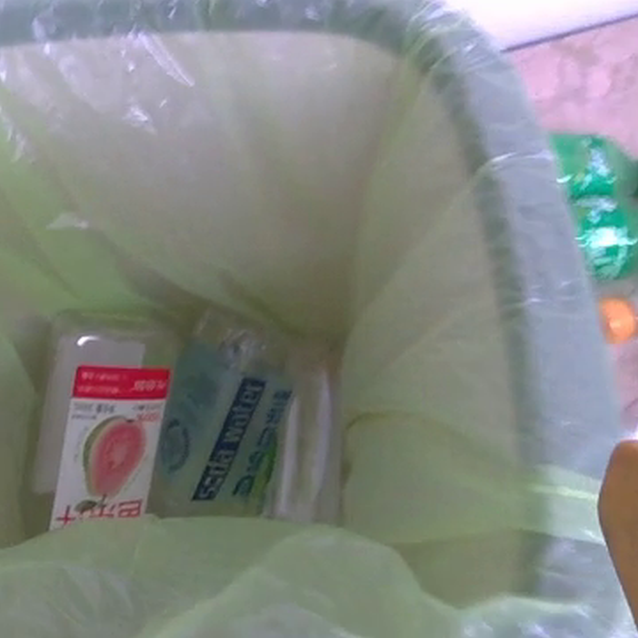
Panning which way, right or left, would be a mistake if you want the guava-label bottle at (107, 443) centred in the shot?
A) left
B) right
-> B
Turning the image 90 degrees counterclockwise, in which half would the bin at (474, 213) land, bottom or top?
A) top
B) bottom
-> A
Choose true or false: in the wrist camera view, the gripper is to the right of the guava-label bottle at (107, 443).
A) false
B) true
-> B
